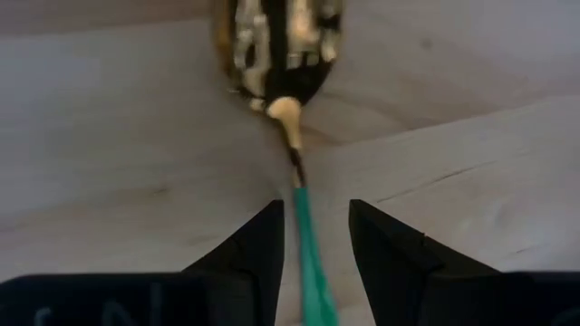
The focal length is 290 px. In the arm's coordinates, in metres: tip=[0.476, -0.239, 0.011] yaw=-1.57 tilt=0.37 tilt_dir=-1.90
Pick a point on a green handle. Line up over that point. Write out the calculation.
Green handle: pixel (306, 249)
Where the gripper would land: (313, 208)
Error right in the picture ~ -0.003 m
Error up in the picture ~ -0.019 m
Picture right, in the arm's axes = (cos(yaw), sin(yaw)) = (cos(-1.57), sin(-1.57)) = (0.001, -1.000)
Picture up, in the arm's axes = (-sin(yaw), cos(yaw)) = (1.000, 0.001)
Move = error right * picture right + error up * picture up = -0.003 * (0.001, -1.000) + (-0.019) * (1.000, 0.001) = (-0.019, 0.003) m
Target = tip + move = (0.476, -0.239) + (-0.019, 0.003) = (0.457, -0.236) m
Distance to move = sqrt((-0.019)**2 + 0.003**2) = 0.019 m
Lined up already (within 0.02 m)? 0.019 < 0.02, so yes
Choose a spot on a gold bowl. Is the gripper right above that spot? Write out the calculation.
Gold bowl: pixel (275, 45)
Where the gripper would land: (313, 208)
Error right in the picture ~ -0.014 m
Error up in the picture ~ 0.059 m
Picture right, in the arm's axes = (cos(yaw), sin(yaw)) = (cos(-1.57), sin(-1.57)) = (0.001, -1.000)
Picture up, in the arm's axes = (-sin(yaw), cos(yaw)) = (1.000, 0.001)
Move = error right * picture right + error up * picture up = -0.014 * (0.001, -1.000) + 0.059 * (1.000, 0.001) = (0.059, 0.014) m
Target = tip + move = (0.476, -0.239) + (0.059, 0.014) = (0.535, -0.225) m
Distance to move = sqrt(0.059**2 + 0.014**2) = 0.061 m
Lined up (within 0.02 m)? 0.061 >= 0.02, so no
